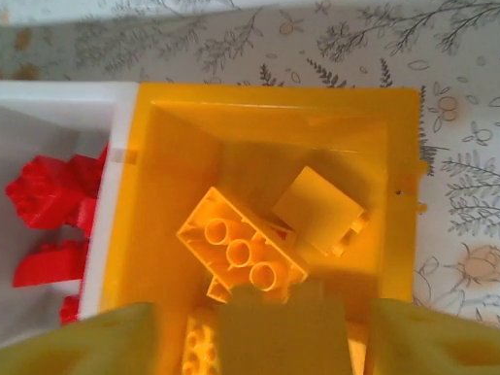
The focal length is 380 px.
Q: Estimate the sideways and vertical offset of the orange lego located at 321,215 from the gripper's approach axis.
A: 32 mm to the right, 31 mm down
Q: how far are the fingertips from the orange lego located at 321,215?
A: About 110 mm
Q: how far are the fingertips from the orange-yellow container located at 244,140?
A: About 140 mm
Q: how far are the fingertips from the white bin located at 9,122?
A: About 207 mm
